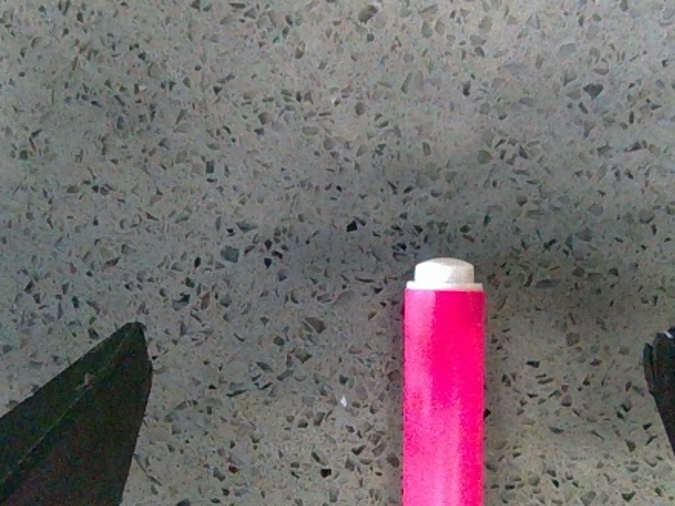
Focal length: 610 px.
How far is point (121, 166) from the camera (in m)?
0.13
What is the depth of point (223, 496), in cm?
12.3
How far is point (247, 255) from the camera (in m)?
0.13
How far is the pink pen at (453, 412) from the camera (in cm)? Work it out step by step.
Physical span: about 1.5 cm
Edge pixels: (402, 412), (483, 412)
Span in the image = 483 - 402 = 81 px
Distance from the camera = focal length * physical span / span in the image = 610 * 1.5 / 81 = 11.3 cm
